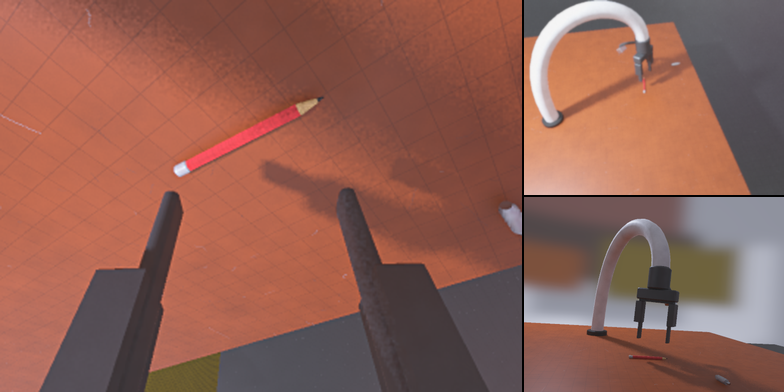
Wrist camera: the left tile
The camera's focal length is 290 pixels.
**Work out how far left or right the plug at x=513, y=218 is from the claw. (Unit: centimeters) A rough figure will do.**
Right: 20 cm.

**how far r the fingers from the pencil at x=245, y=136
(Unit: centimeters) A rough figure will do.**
Roughly 5 cm.

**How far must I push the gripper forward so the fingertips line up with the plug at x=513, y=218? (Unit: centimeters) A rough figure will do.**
Roughly 4 cm.

